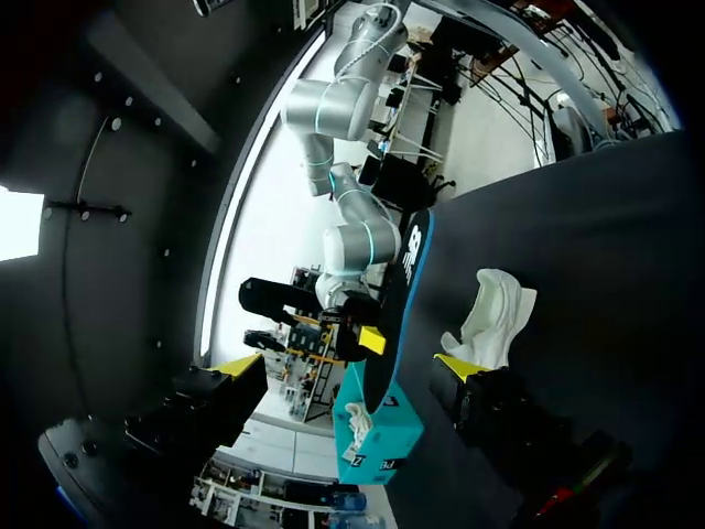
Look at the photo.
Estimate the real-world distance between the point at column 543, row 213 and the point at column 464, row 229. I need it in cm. Around 30 centimeters
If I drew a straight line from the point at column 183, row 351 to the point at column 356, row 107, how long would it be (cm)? Around 396 centimeters
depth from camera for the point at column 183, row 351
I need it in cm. Around 283 centimeters
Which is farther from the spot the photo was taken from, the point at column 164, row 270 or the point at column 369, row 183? The point at column 164, row 270
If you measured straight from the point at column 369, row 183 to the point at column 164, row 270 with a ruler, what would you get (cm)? Around 295 centimeters
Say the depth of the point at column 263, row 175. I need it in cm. Around 306 centimeters
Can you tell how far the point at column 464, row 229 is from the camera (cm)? Around 63 centimeters
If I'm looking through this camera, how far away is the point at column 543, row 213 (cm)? Around 33 centimeters
